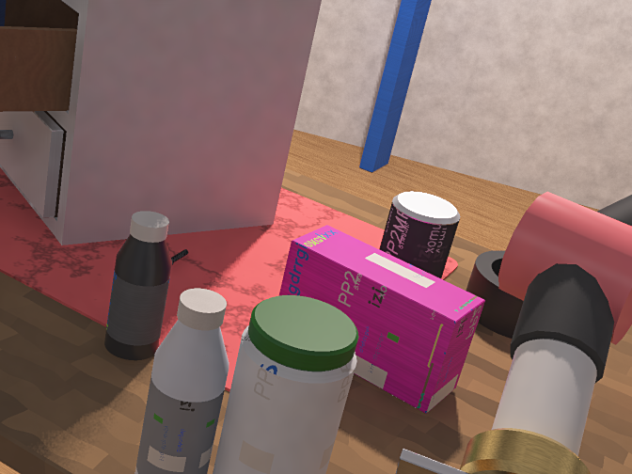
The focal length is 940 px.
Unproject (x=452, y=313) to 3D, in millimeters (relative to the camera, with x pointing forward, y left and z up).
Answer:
(772, -112, -63)

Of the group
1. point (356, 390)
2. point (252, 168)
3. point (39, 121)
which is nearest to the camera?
point (356, 390)

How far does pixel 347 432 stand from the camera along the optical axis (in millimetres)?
758

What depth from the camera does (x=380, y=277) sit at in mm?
803

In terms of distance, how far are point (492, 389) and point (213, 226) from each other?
1.157 feet

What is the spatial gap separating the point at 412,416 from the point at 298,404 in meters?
0.245

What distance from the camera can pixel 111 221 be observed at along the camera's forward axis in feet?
3.105

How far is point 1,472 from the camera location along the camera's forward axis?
153.9cm

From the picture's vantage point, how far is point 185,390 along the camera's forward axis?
0.593 metres

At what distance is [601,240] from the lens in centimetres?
52.9

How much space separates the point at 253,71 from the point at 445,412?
1.296 feet

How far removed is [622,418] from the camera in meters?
0.869

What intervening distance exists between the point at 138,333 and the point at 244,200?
0.303 metres

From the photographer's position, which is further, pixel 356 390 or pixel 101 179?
pixel 101 179

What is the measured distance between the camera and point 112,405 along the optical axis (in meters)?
0.721

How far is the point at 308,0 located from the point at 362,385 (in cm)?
39.9

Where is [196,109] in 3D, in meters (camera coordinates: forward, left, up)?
(0.942, 0.121, 0.129)

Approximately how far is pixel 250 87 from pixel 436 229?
0.824 feet

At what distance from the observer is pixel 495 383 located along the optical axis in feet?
2.871

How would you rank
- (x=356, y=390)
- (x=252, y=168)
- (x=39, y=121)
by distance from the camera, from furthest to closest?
(x=252, y=168) → (x=39, y=121) → (x=356, y=390)

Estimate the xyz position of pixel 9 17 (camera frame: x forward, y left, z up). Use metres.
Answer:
(1.018, 0.337, 0.242)

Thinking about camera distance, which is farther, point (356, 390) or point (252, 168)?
point (252, 168)

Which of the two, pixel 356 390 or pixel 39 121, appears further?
pixel 39 121
